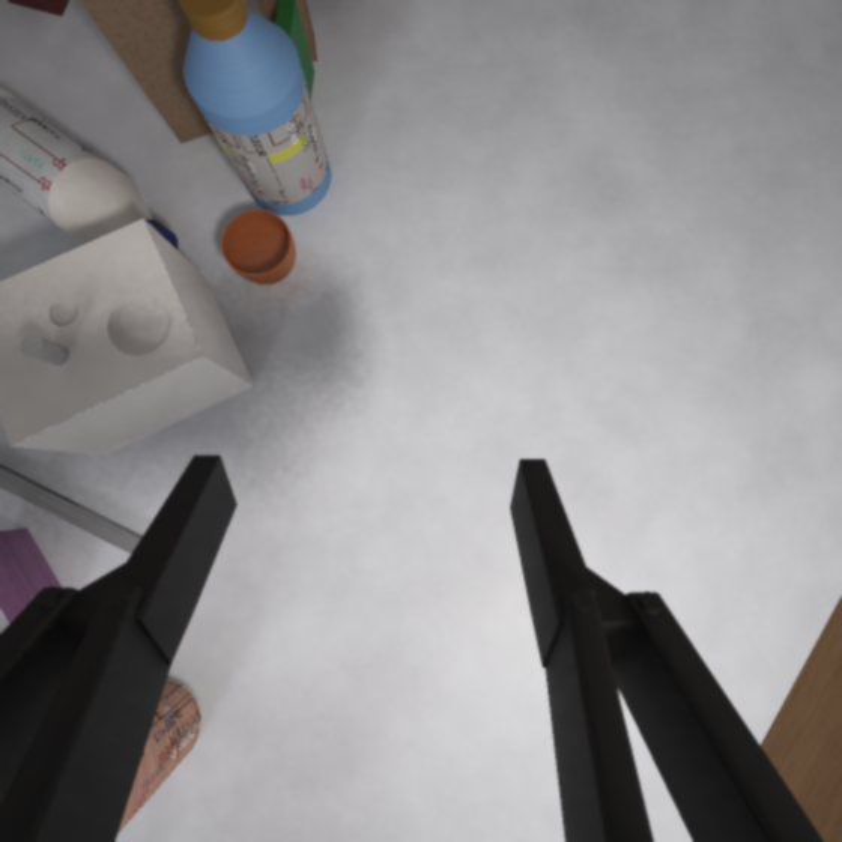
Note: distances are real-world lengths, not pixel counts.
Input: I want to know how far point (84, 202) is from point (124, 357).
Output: roughly 12.3 cm
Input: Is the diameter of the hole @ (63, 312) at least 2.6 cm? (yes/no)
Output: no
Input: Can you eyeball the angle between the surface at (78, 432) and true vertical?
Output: roughly 0 degrees
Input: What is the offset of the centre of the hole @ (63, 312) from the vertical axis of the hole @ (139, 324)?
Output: roughly 4.4 cm
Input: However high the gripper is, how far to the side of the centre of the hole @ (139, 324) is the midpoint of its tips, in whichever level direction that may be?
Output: roughly 16.8 cm
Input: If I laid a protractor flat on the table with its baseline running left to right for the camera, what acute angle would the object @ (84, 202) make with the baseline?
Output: roughly 36 degrees
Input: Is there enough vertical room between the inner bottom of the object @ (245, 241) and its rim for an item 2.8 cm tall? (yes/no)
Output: no
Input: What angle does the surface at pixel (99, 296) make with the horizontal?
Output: roughly 0 degrees
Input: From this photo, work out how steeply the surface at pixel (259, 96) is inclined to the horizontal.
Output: roughly 54 degrees
